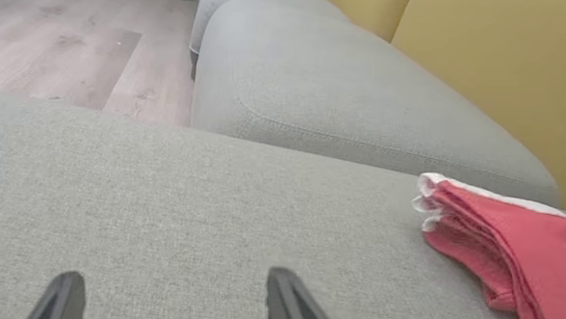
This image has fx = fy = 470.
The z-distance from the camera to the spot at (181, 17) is 3.09 meters.
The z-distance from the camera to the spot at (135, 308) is 0.23 meters.
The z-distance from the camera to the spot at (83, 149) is 0.36 meters.
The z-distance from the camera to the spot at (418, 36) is 1.61 meters.
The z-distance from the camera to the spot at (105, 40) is 2.12 meters.
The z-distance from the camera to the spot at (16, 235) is 0.24 meters.
